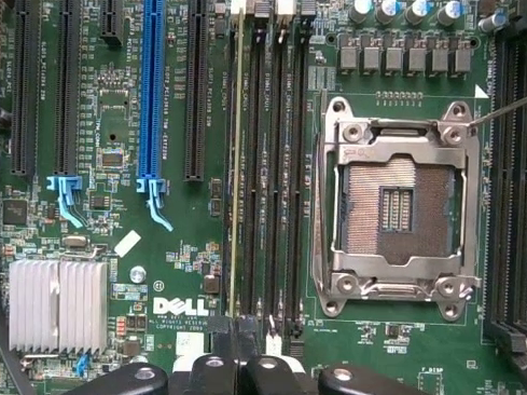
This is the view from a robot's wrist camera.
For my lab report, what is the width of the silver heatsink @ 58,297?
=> roughly 4.4 cm
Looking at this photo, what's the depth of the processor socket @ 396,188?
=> roughly 19.7 cm
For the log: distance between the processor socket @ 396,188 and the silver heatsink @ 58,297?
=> roughly 16.5 cm
